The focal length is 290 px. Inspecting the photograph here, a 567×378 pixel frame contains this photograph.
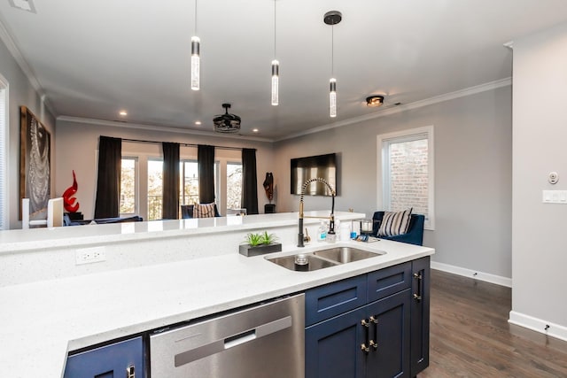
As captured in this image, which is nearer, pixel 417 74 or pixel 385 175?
pixel 417 74

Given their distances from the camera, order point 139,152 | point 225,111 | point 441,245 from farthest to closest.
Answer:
1. point 139,152
2. point 225,111
3. point 441,245

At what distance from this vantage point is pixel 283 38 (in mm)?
2576

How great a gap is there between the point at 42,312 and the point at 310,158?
572 cm

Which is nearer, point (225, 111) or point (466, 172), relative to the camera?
point (466, 172)

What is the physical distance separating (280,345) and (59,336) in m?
0.79

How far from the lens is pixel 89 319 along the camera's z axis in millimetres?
970

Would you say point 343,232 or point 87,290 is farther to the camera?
point 343,232

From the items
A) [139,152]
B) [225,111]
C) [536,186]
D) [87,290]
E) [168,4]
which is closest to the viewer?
[87,290]

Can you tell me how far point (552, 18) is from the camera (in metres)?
2.31

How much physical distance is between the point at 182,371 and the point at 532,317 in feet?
9.95

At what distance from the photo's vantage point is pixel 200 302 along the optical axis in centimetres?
109

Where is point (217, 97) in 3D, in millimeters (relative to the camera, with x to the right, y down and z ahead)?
(-984, -1360, 4289)

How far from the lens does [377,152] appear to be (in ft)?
16.6

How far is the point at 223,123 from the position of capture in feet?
13.6

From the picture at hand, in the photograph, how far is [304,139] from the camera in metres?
6.86

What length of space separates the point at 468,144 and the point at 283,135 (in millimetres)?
4281

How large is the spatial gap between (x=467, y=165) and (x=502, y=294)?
65.3 inches

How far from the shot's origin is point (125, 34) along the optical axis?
2512 millimetres

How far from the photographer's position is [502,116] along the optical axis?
11.9ft

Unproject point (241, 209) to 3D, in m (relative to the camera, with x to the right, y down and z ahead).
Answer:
(-1.02, 0.50, 7.00)

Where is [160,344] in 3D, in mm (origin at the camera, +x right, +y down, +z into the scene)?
(-416, 529, 976)

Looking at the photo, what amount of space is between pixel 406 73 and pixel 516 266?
2294 millimetres
